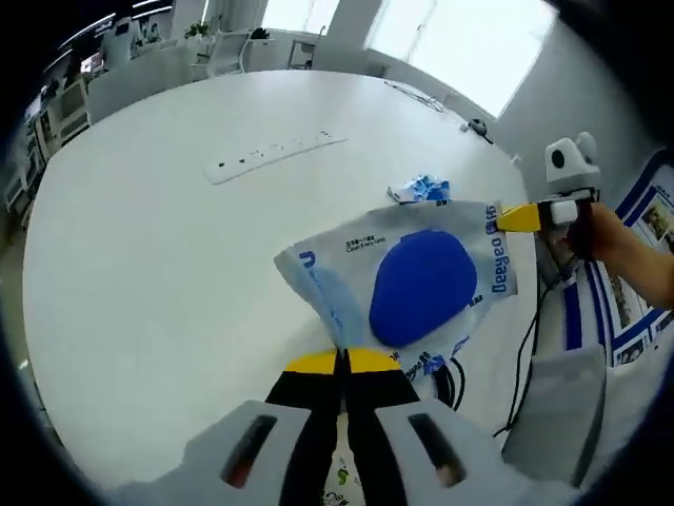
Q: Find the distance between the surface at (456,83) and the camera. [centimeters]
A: 158.0 cm
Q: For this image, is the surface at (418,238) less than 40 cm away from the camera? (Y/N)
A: Y
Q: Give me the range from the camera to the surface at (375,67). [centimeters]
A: 179.8 cm
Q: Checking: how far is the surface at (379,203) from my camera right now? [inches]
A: 13.4 in
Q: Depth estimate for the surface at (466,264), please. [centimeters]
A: 17.1 cm
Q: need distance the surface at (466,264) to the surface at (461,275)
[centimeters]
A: 1.2 cm
